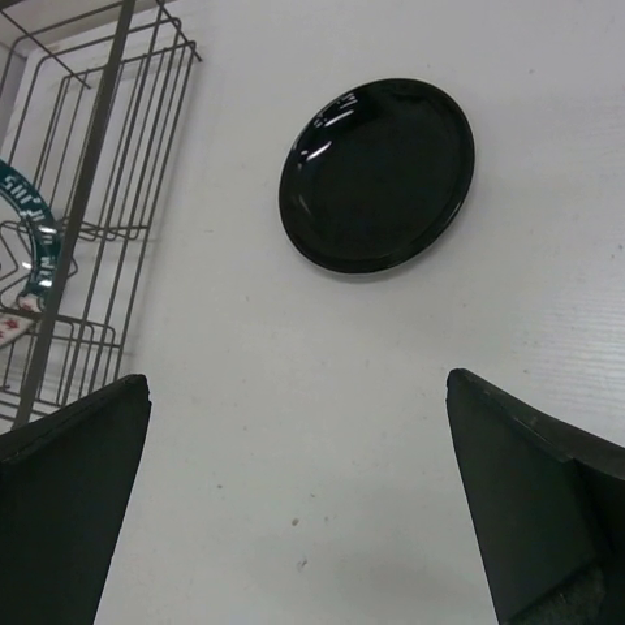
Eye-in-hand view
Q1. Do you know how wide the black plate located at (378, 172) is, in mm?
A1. Approx. 148 millimetres.

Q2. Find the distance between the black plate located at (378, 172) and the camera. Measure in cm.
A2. Approx. 37.9 centimetres.

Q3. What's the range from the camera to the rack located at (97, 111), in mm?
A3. Approx. 386 millimetres.

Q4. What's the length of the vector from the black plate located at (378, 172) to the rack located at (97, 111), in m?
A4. Approx. 0.217 metres.

